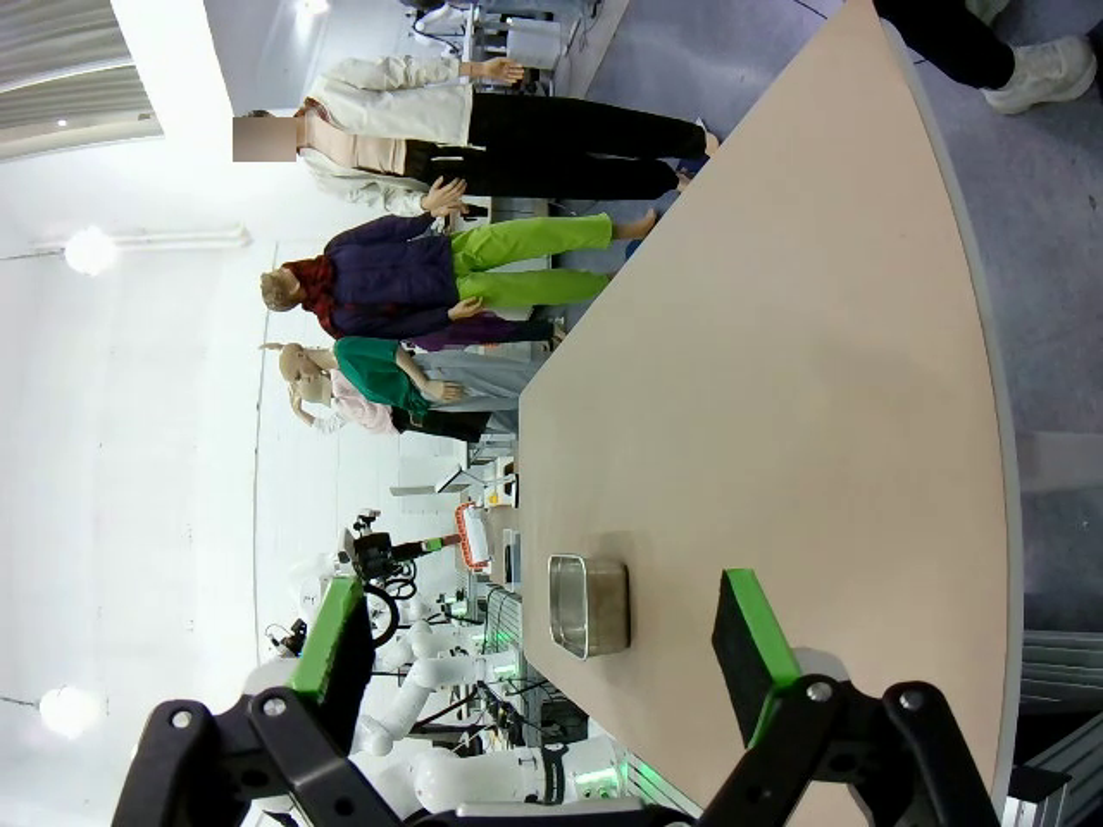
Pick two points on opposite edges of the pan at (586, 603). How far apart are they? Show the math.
True size ≈ 11.6 cm
Edge pixels: (587, 558), (592, 657)
Apparent size = √((592 - 587)² + (657 - 558)²) = 99 px
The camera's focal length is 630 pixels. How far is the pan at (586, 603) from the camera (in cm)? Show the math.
Depth = focal length × true size / apparent size = 630 × 11.6 / 99 = 73.8 cm
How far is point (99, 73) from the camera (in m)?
2.871
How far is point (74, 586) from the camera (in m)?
3.844
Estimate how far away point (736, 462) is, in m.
0.494
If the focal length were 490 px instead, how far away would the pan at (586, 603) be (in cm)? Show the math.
Depth = focal length × true size / apparent size = 490 × 11.6 / 99 = 57.4 cm
